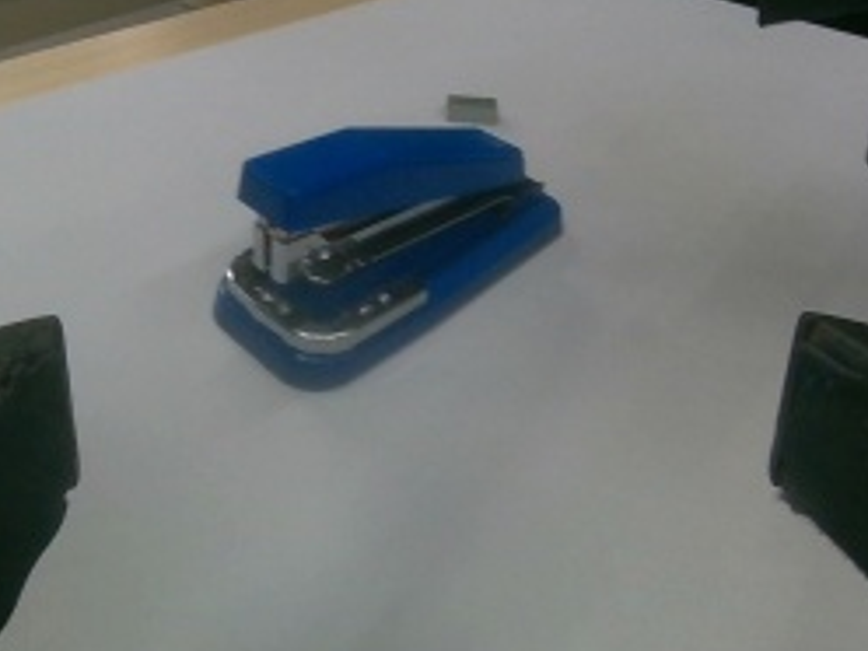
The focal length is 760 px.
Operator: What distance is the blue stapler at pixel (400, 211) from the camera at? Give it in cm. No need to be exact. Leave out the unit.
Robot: 24
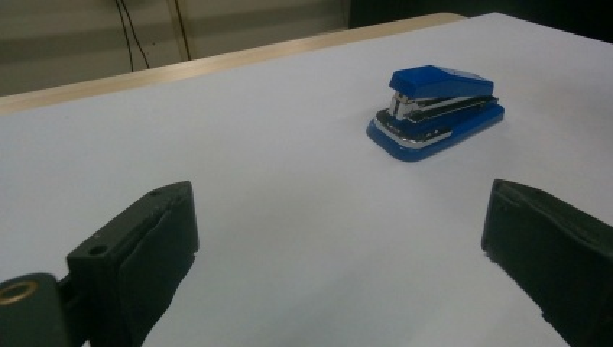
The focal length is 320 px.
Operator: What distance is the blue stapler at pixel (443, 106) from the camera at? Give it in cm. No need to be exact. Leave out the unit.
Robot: 26
